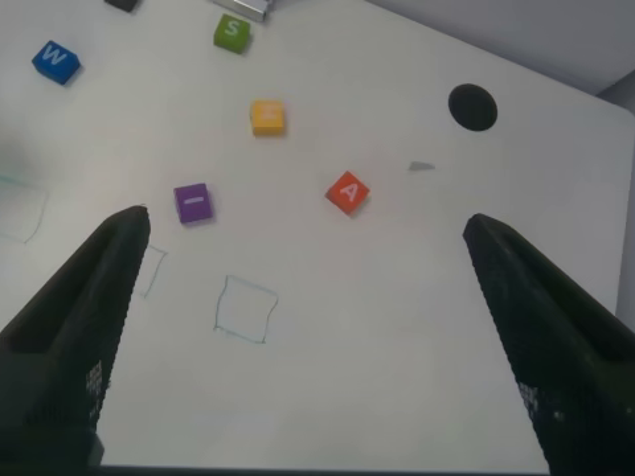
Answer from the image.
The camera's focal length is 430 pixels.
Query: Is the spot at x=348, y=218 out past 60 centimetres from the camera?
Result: no
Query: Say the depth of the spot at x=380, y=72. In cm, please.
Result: 48.3 centimetres
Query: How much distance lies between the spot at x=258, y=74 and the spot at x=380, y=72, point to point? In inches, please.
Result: 5.3 inches
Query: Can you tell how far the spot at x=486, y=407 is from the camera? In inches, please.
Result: 16.3 inches
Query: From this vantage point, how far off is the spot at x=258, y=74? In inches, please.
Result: 17.5 inches
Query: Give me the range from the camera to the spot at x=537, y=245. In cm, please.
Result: 47.6 centimetres
